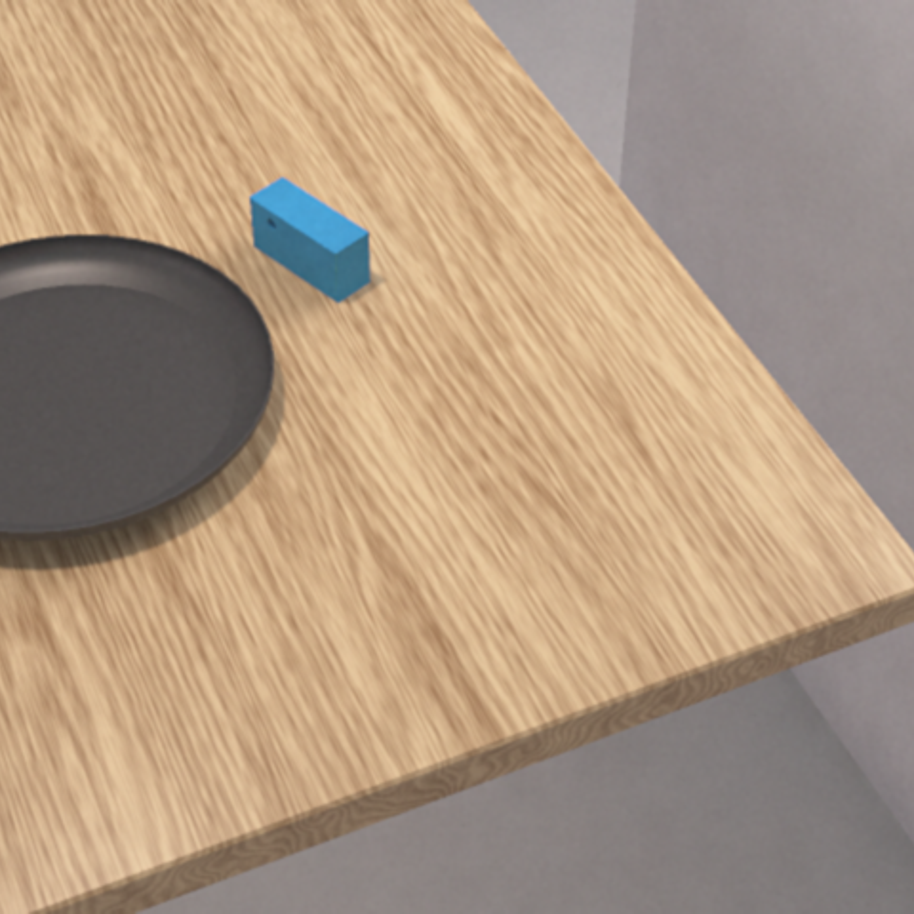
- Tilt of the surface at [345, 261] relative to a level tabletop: 90°
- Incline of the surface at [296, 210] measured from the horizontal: 0°
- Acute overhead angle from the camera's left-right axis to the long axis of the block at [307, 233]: 44°
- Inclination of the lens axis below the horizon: 46°
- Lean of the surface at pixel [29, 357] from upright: 90°
